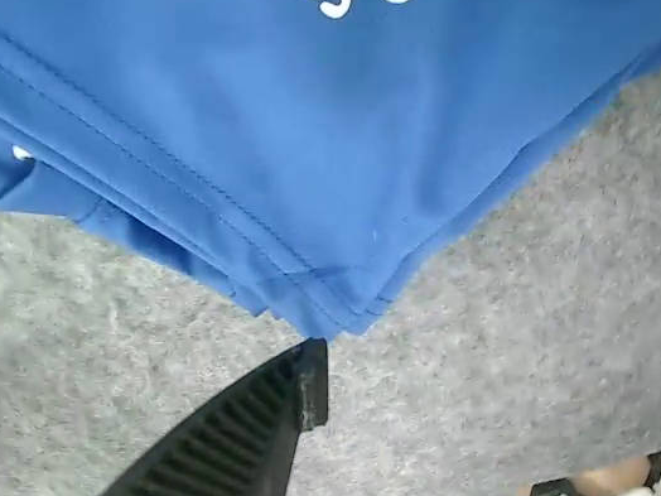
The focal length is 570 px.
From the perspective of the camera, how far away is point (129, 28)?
176 millimetres

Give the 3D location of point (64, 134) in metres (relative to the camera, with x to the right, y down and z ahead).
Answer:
(-0.082, -0.035, 0.185)

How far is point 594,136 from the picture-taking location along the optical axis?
0.184 metres

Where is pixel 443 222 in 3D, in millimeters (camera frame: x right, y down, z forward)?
(38, -9, 192)

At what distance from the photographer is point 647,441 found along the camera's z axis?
23.0 centimetres

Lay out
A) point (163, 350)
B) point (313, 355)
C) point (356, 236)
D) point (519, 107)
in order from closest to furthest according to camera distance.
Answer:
1. point (313, 355)
2. point (519, 107)
3. point (356, 236)
4. point (163, 350)

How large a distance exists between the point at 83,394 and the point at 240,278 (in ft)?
0.313

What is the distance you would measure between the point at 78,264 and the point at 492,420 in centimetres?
17.5

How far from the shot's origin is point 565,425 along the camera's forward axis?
0.759 feet

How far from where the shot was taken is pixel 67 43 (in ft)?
0.586

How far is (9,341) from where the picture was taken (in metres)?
0.234

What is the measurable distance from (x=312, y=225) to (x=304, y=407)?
8.9cm

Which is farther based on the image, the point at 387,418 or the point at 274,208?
the point at 387,418

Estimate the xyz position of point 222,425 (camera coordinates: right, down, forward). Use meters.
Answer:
(-0.019, 0.031, 0.100)

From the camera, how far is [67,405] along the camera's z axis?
0.806 ft

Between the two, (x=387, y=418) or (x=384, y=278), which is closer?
(x=384, y=278)

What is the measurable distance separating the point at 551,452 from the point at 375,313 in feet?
0.346

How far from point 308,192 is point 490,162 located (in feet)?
0.199

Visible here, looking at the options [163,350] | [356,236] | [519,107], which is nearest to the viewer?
[519,107]

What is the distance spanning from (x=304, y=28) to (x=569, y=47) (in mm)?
79

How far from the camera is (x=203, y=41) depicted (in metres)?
0.176

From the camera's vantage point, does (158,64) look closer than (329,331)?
Yes

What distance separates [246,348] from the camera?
0.228m
